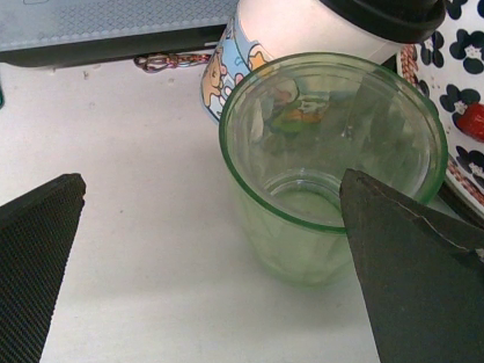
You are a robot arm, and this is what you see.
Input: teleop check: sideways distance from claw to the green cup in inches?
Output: Close to 2 in to the right.
